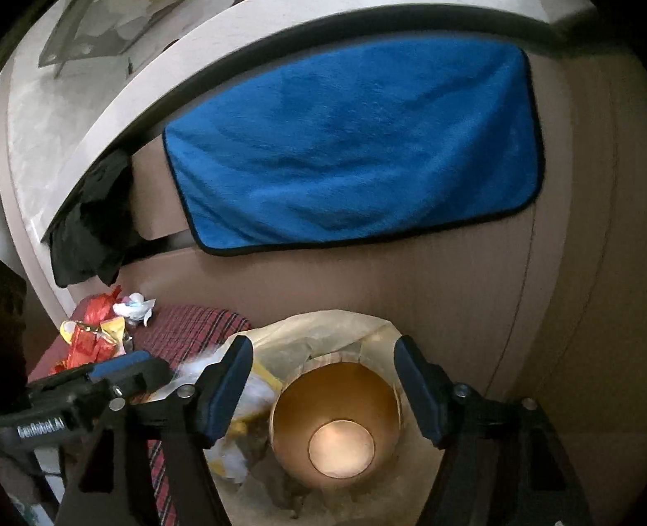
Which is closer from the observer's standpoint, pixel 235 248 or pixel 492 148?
pixel 492 148

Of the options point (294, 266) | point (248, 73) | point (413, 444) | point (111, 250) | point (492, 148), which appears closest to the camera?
point (413, 444)

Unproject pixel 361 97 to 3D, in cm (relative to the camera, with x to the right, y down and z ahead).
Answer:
(2.9, -12.6, 16.2)

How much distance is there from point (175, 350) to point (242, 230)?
186 millimetres

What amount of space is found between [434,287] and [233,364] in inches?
8.46

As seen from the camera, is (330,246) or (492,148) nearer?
(492,148)

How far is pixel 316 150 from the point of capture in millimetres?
191

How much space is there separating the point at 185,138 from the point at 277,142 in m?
0.108

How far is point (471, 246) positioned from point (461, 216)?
0.126 feet

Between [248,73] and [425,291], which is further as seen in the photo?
[425,291]

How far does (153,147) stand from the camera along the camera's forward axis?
0.768 feet

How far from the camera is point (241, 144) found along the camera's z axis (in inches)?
7.95

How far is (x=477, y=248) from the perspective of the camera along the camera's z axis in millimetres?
209

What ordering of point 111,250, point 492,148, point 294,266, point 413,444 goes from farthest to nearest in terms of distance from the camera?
point 111,250 > point 294,266 > point 492,148 > point 413,444

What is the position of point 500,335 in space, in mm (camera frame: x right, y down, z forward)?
(220, 88, 250)

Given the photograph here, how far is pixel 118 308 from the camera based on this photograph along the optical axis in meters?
0.308

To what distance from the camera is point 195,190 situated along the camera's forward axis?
0.236m

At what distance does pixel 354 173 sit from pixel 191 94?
0.195 meters

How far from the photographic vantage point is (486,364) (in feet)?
0.913

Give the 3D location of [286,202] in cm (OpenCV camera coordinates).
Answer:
(-3.2, -5.2, 21.6)

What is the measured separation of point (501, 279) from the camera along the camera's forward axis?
21.6cm

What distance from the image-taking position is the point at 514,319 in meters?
0.235

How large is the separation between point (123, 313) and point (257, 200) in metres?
0.301
